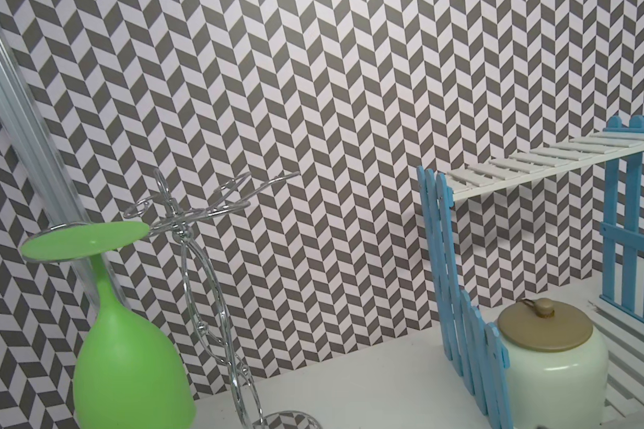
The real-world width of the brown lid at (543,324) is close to six centimetres.
